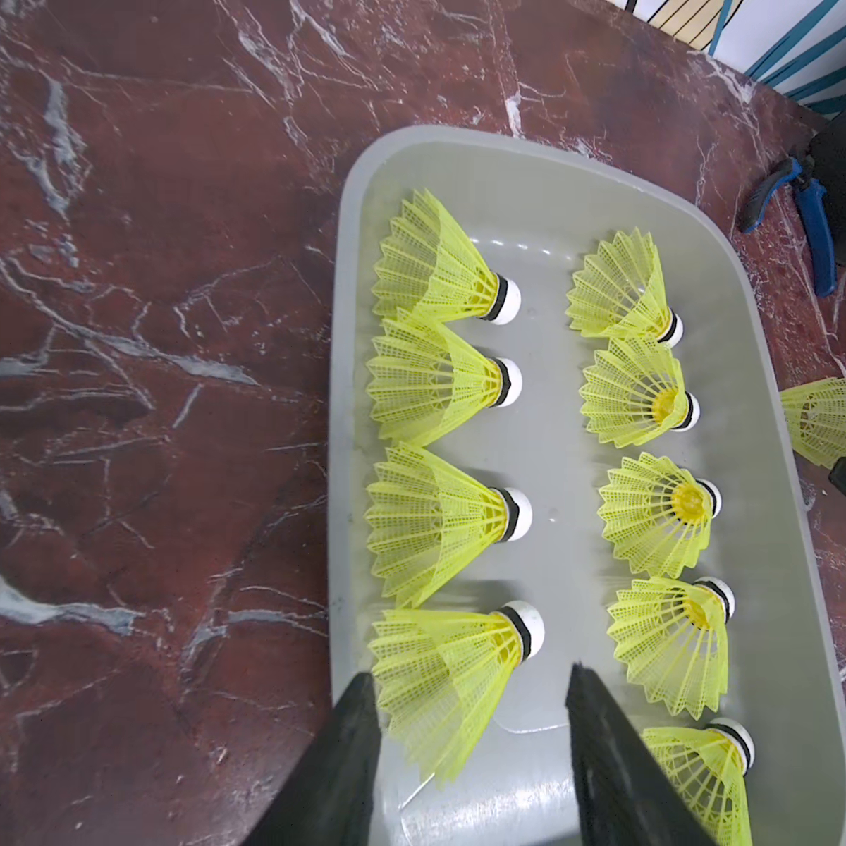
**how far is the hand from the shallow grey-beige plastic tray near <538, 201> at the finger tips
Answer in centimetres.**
25.2 cm.

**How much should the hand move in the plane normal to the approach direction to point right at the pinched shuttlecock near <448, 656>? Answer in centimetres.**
Left 0.9 cm, then down 6.5 cm.

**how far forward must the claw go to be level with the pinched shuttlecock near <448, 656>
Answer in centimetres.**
5.9 cm.

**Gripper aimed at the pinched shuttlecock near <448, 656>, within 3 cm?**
No.

